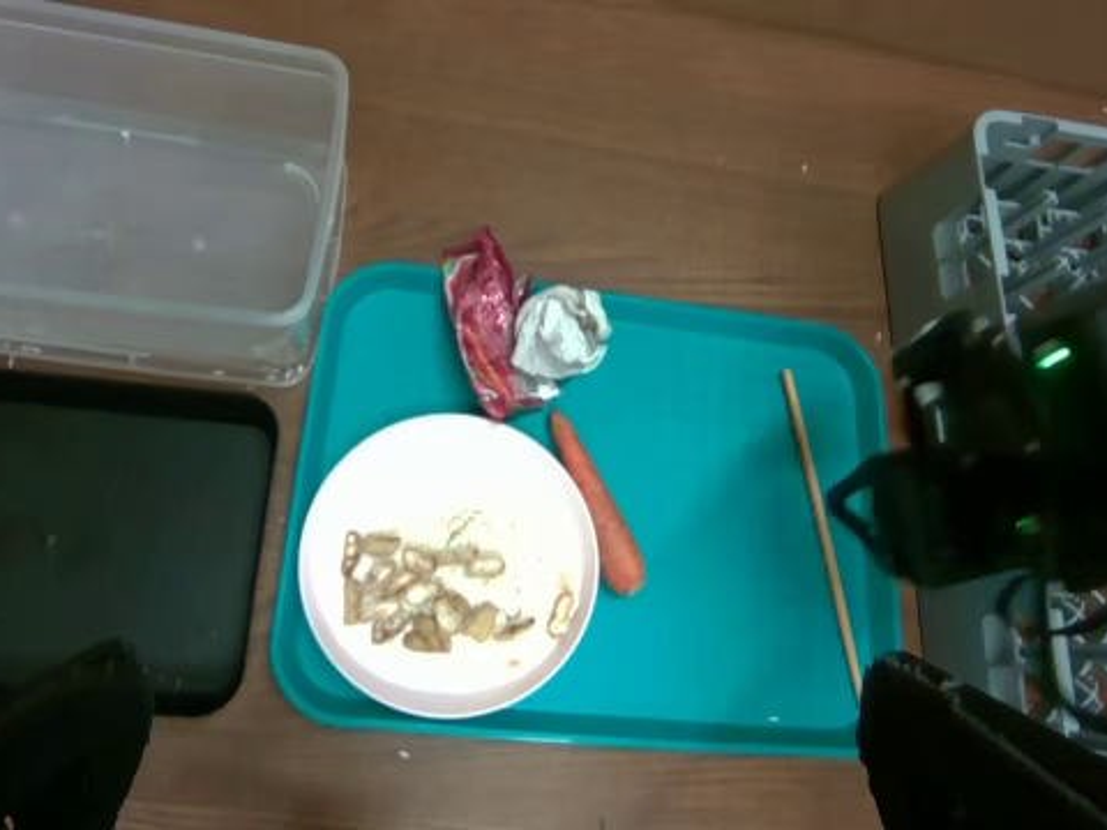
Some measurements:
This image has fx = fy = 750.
**Question:** To get to the plate at pixel (446,476), must the thin wooden chopstick at pixel (789,381) move right or left in the picture?
**Answer:** left

**Question:** Does the plate at pixel (446,476) span less than 18 inches in width?
**Answer:** yes

